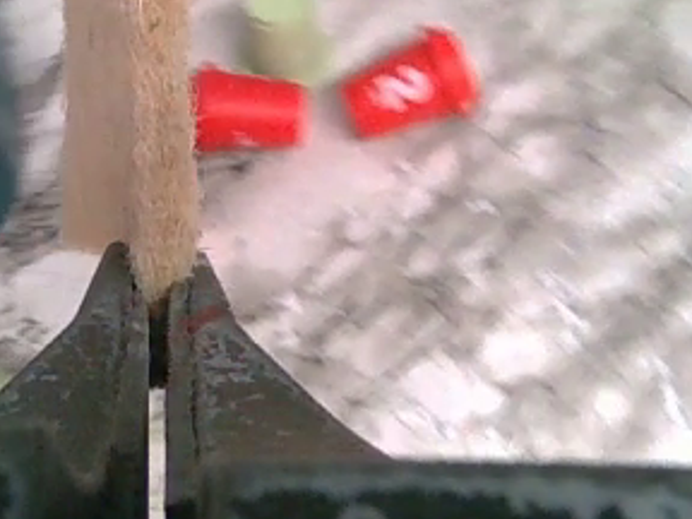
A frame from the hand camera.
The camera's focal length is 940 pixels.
Operator: How far is the surface at column 664, row 70 from where the picture was taken in meters? A rough figure will do.
Robot: 0.37 m.
Operator: Which is farther from the spot the photo was taken from, the surface at column 142, row 385 or the surface at column 313, row 37?
Robot: The surface at column 313, row 37.
Operator: Using depth, how far is the surface at column 661, row 73 from the surface at column 587, row 267 in meters? A rough figure will do.
Robot: 0.08 m.
Operator: depth of the surface at column 661, row 73
Answer in meters. A rough figure will do.
Robot: 0.36 m.
Operator: From where this photo was taken, how far away is the surface at column 385, row 150 in meters? A rough figure will do.
Robot: 0.36 m.
Operator: What depth does the camera see the surface at column 587, row 267 at in meters? A rough figure will do.
Robot: 0.34 m.
Operator: What depth does the camera see the surface at column 236, row 126 at in meters? A rough figure will do.
Robot: 0.34 m.
Operator: Tell me how far it is between the surface at column 664, row 70 and the surface at column 313, row 37. Answer in meters. A rough figure will do.
Robot: 0.13 m.
